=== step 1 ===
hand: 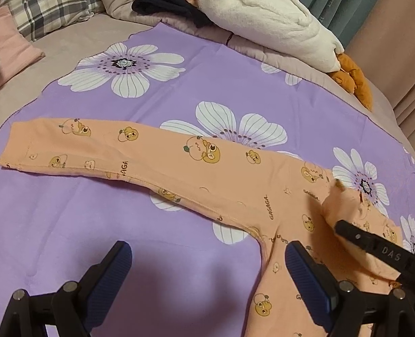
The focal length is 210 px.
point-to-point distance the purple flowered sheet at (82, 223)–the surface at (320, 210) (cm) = 31
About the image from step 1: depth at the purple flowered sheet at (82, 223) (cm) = 17
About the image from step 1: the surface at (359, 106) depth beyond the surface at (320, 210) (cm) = 24
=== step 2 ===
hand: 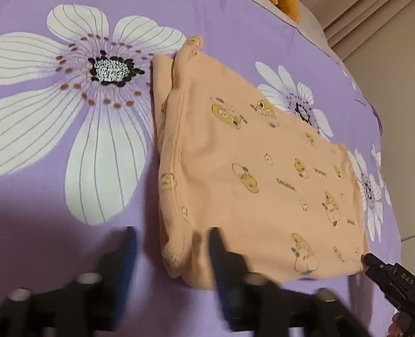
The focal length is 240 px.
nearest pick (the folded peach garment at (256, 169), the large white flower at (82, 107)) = large white flower
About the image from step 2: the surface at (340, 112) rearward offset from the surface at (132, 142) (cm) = 41
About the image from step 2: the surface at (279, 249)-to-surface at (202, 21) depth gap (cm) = 16
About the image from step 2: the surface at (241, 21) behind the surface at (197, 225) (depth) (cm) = 30
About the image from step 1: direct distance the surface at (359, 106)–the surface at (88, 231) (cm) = 75
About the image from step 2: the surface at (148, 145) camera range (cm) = 17
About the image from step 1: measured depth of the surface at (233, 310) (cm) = 17
